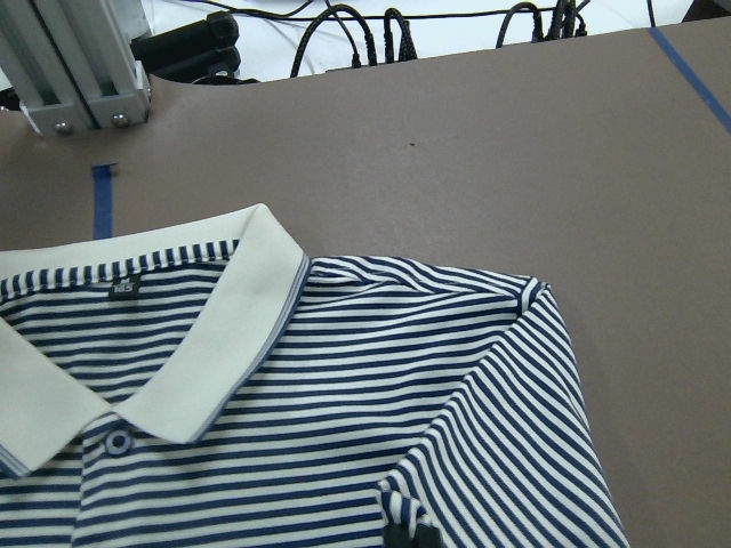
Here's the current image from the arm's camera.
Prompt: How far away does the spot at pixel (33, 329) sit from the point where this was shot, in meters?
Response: 0.254 m

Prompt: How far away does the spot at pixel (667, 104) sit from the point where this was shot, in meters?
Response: 0.363 m

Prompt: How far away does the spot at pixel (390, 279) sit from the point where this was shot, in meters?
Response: 0.276 m

